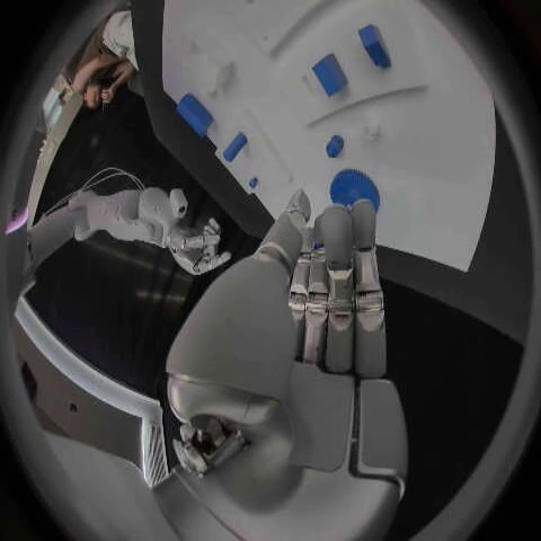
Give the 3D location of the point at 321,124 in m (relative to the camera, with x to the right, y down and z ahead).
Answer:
(0.049, -0.115, 0.118)

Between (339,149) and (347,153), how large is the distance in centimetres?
1.4

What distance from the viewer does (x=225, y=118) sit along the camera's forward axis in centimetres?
18.5

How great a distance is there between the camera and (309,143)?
147mm

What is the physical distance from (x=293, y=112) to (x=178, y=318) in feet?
5.164

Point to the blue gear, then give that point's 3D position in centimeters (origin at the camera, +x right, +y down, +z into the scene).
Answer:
(353, 188), at (8.6, -7.0, 13.9)

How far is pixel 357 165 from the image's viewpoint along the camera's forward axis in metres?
0.127

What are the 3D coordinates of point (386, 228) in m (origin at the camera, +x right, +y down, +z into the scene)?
(0.144, -0.044, 0.158)

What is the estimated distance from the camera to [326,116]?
0.353 feet

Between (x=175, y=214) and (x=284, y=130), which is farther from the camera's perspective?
(x=175, y=214)

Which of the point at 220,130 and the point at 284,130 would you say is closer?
the point at 284,130

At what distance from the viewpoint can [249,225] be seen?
0.626m

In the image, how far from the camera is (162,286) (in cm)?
107.9

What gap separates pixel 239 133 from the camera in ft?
0.588

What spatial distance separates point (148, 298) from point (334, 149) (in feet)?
4.790

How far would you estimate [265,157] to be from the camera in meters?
0.203

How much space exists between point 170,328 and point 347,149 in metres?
1.675
